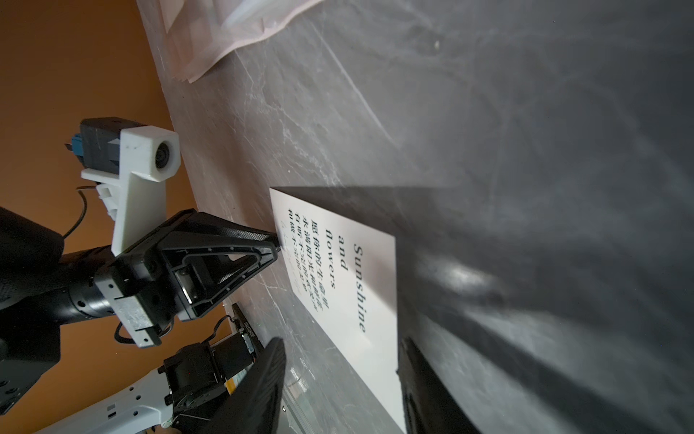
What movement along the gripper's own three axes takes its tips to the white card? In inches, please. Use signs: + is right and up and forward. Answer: [-0.1, +0.0, +2.3]
